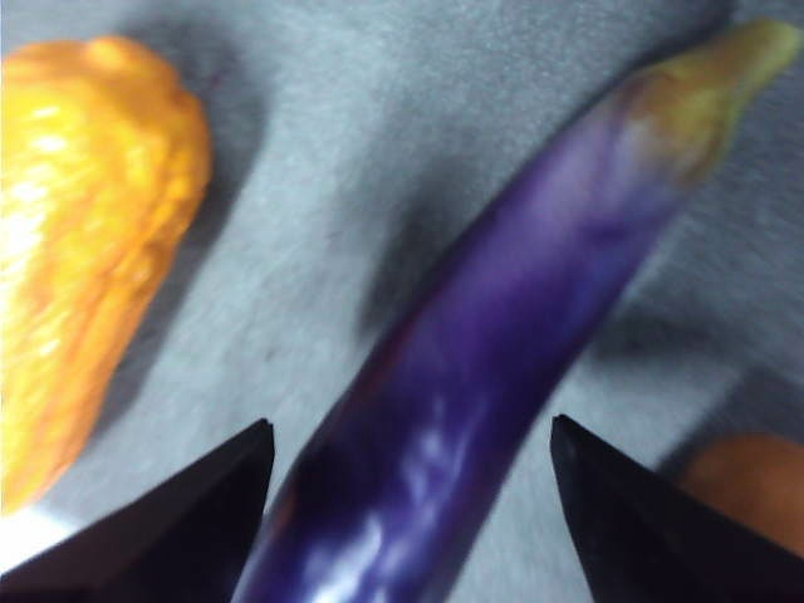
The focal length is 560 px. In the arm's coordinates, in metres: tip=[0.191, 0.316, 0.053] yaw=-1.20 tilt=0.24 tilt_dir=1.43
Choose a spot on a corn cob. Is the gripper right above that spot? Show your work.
Corn cob: pixel (76, 251)
Going straight down, the gripper lands at: (416, 435)
Gap right in the image: about -0.073 m
Gap up in the image: about 0.038 m
Image right, in the arm's axes = (cos(yaw), sin(yaw)) = (cos(-1.20), sin(-1.20)) = (0.362, -0.932)
Image up, in the arm's axes = (-sin(yaw), cos(yaw)) = (0.932, 0.362)
Move = gap right * image right + gap up * image up = -0.073 * (0.362, -0.932) + 0.038 * (0.932, 0.362) = (0.009, 0.082) m
New position = tip + move = (0.191, 0.316) + (0.009, 0.082) = (0.200, 0.398) m
Length of the move = sqrt(0.009^2 + 0.082^2) = 0.082 m
Lined up (within 0.02 m)? 0.082 >= 0.02, so no
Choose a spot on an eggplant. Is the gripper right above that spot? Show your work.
Eggplant: pixel (503, 364)
Going straight down, the gripper lands at: (416, 435)
Gap right in the image: about 0.017 m
Gap up in the image: about 0.017 m
Image right, in the arm's axes = (cos(yaw), sin(yaw)) = (cos(-1.20), sin(-1.20)) = (0.362, -0.932)
Image up, in the arm's axes = (-sin(yaw), cos(yaw)) = (0.932, 0.362)
Move = gap right * image right + gap up * image up = 0.017 * (0.362, -0.932) + 0.017 * (0.932, 0.362) = (0.022, -0.010) m
New position = tip + move = (0.191, 0.316) + (0.022, -0.010) = (0.213, 0.306) m
Length of the move = sqrt(0.022^2 + (-0.010)^2) = 0.024 m
Lined up (within 0.02 m)? 0.024 >= 0.02, so no
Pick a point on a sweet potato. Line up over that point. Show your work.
Sweet potato: pixel (741, 483)
Going straight down, the gripper lands at: (416, 435)
Gap right in the image: about 0.068 m
Gap up in the image: about -0.006 m
Image right, in the arm's axes = (cos(yaw), sin(yaw)) = (cos(-1.20), sin(-1.20)) = (0.362, -0.932)
Image up, in the arm's axes = (-sin(yaw), cos(yaw)) = (0.932, 0.362)
Move = gap right * image right + gap up * image up = 0.068 * (0.362, -0.932) + (-0.006) * (0.932, 0.362) = (0.019, -0.066) m
New position = tip + move = (0.191, 0.316) + (0.019, -0.066) = (0.210, 0.250) m
Length of the move = sqrt(0.019^2 + (-0.066)^2) = 0.069 m
Lined up already (within 0.02 m)? 0.069 >= 0.02, so no
